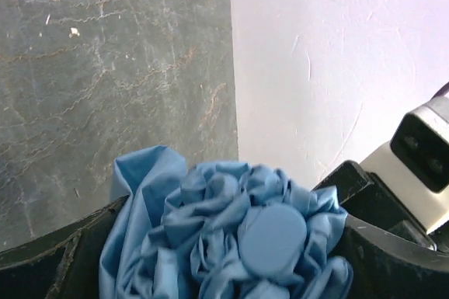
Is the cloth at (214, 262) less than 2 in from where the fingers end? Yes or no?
No

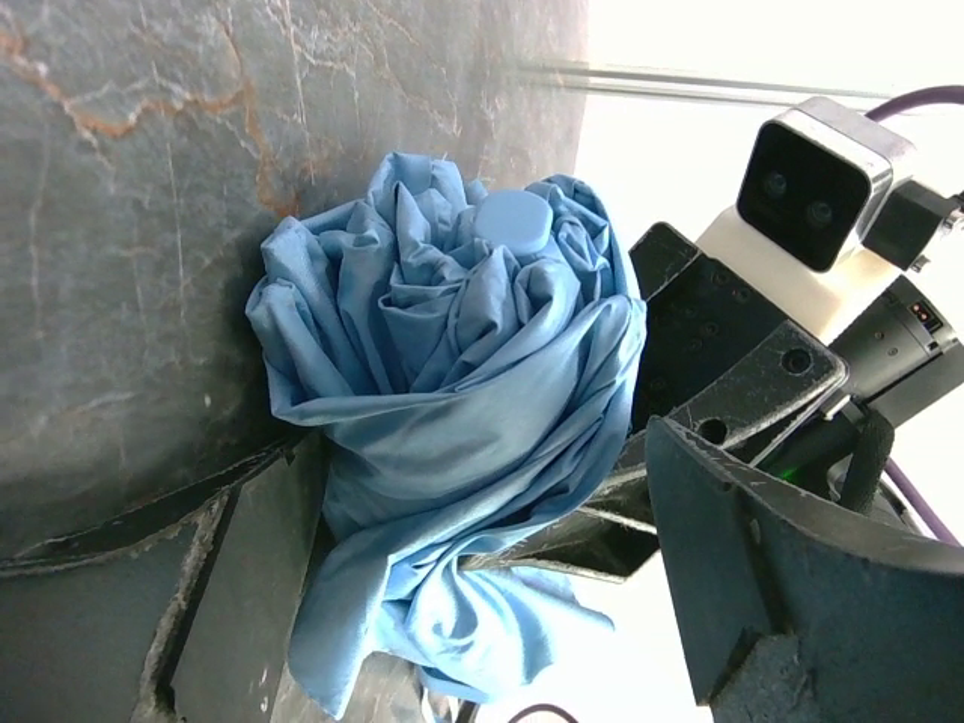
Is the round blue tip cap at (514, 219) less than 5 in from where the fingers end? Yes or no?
Yes

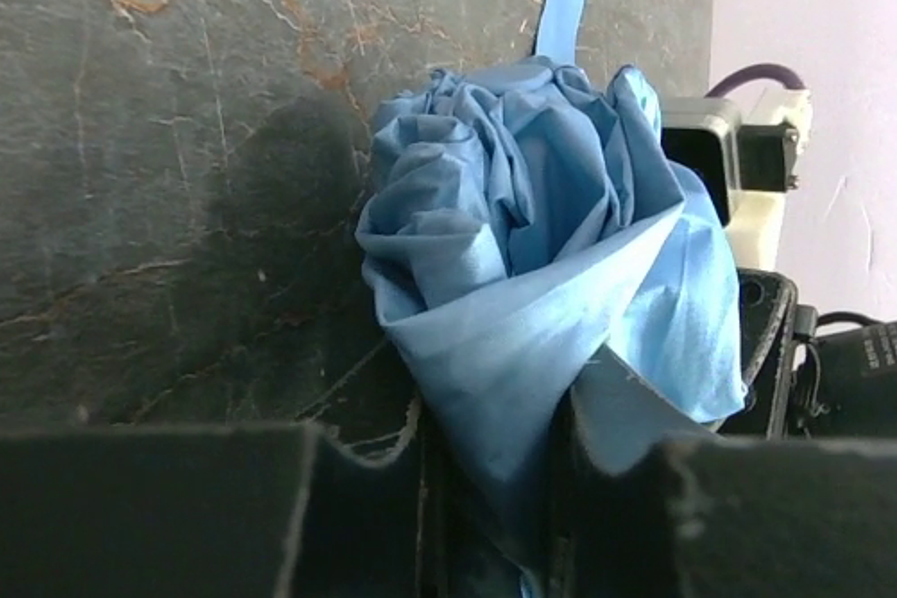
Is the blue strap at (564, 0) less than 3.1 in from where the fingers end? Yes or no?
No

